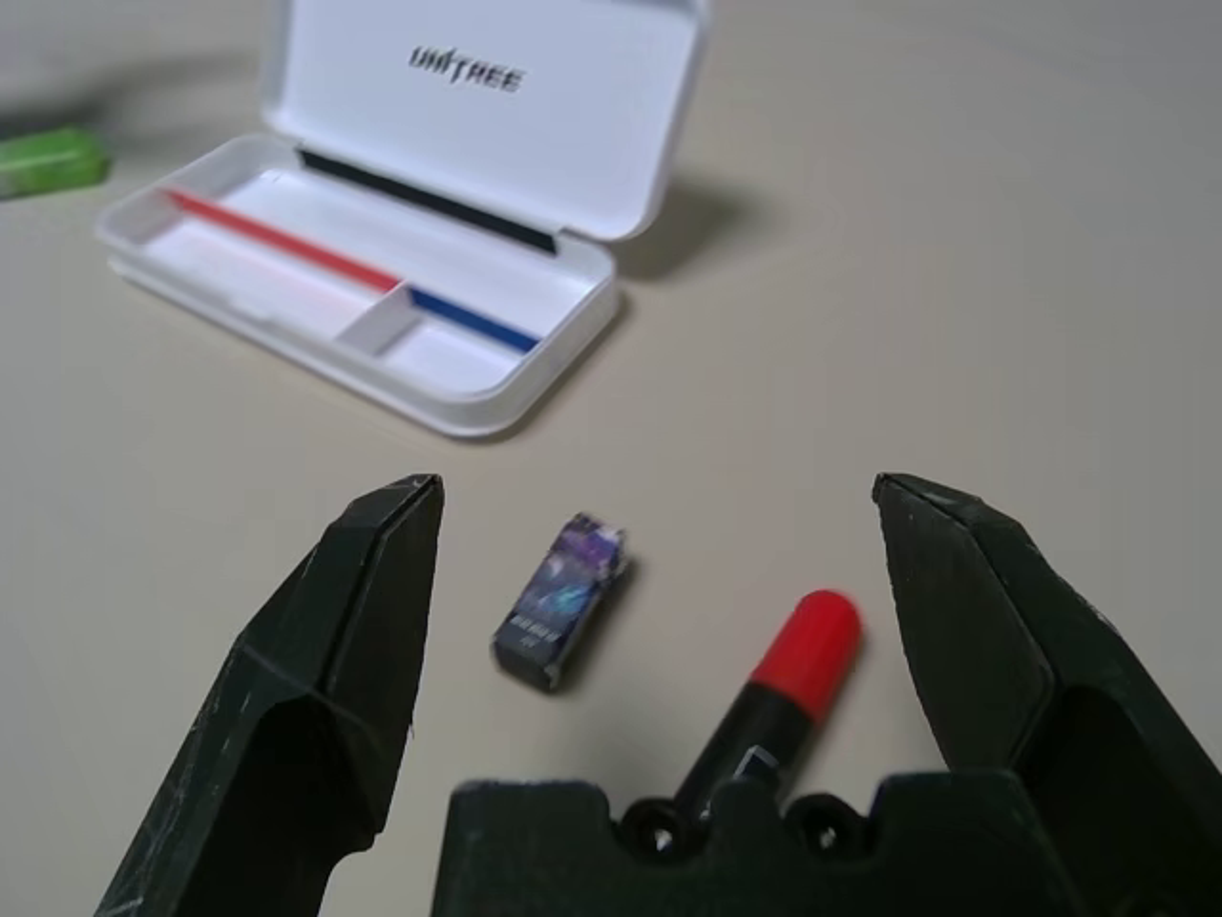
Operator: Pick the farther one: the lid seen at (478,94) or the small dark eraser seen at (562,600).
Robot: the lid
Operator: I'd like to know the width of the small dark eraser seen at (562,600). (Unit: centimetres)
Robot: That'd be about 1.6cm.
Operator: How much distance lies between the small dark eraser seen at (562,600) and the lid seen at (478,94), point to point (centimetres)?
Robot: Somewhere around 19.7cm.
